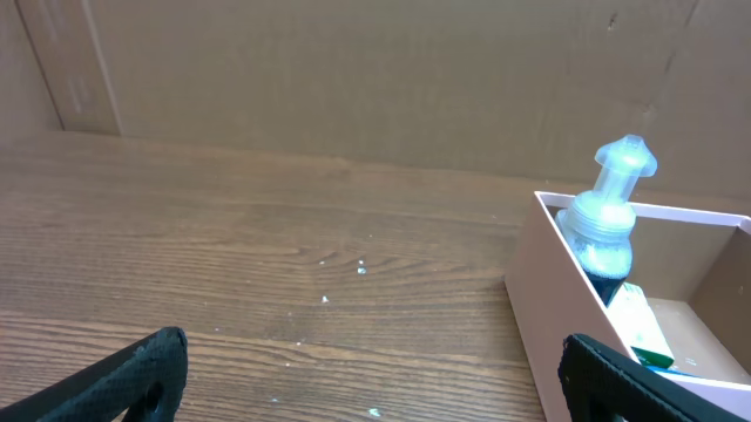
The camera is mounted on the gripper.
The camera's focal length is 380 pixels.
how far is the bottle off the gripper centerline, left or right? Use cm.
right: 14.8
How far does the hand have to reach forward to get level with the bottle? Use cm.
15.7
